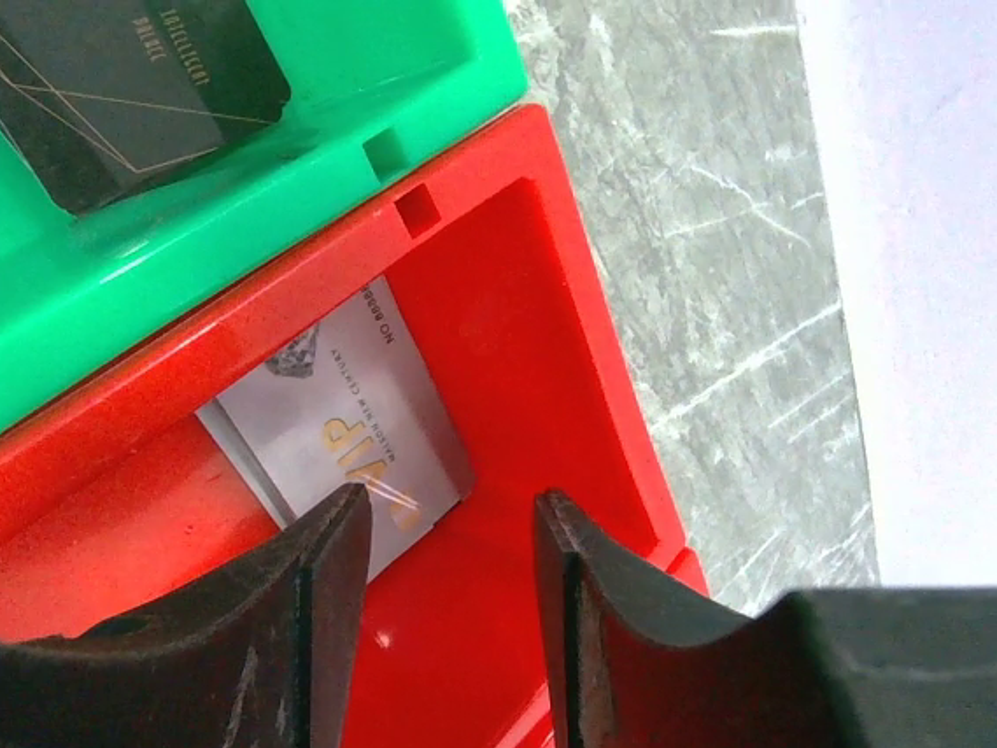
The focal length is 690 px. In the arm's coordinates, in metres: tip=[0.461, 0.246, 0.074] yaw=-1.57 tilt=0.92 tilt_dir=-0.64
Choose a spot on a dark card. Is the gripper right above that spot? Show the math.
Dark card: at (111, 91)
Where the gripper would land: (339, 443)
Gap right in the picture ≈ -0.053 m
Gap up in the picture ≈ 0.082 m
Picture right, in the arm's axes = (cos(yaw), sin(yaw)) = (cos(-1.57), sin(-1.57)) = (0.001, -1.000)
Picture up, in the arm's axes = (-sin(yaw), cos(yaw)) = (1.000, 0.001)
Move = gap right · picture right + gap up · picture up = -0.053 · (0.001, -1.000) + 0.082 · (1.000, 0.001) = (0.082, 0.053) m
New position = tip + move = (0.461, 0.246) + (0.082, 0.053) = (0.543, 0.299) m
Distance to move = √(0.082² + 0.053²) = 0.098 m
Lined up (within 0.02 m)? 0.098 ≥ 0.02, so no
